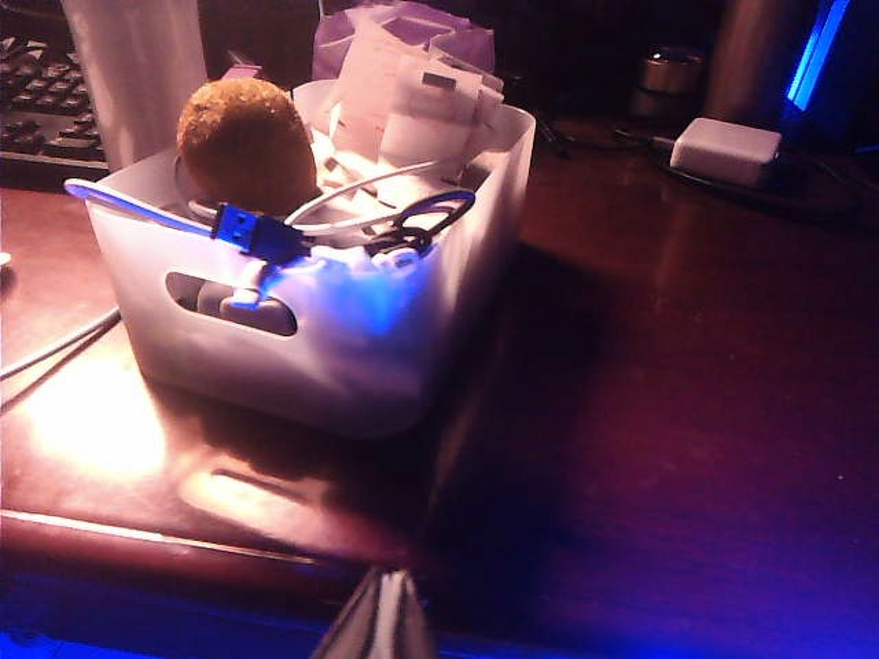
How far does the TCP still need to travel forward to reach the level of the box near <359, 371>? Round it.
That'd be 14 centimeters.
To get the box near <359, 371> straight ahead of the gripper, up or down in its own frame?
It's down.
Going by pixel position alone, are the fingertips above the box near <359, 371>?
No.
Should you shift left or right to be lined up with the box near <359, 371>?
Left, that's it.
